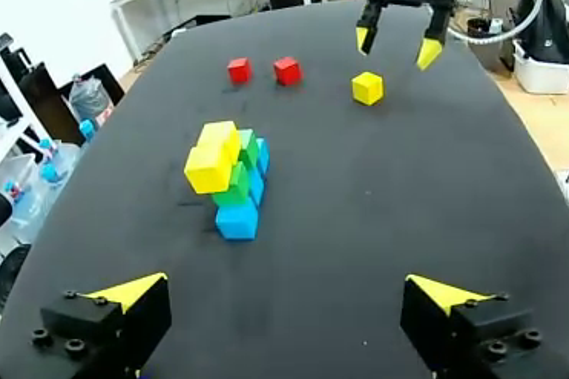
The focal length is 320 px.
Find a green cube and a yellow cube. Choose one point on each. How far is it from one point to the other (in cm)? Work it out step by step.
Green cube: at (233, 197), depth ≈ 29.1 cm
Yellow cube: at (206, 166), depth ≈ 26.2 cm
Difference in the image plane ≈ 3.4 cm
Depth difference = 29.1 - 26.2 = 2.9 cm
Straight-line distance = √(difference in the image plane² + depth difference²) = √(3.4² + 2.9²) = 4.5 cm
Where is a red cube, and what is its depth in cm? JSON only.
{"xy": [289, 69], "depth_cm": 48.6}
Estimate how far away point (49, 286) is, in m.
0.302
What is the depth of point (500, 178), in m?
0.290
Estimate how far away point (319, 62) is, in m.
0.538
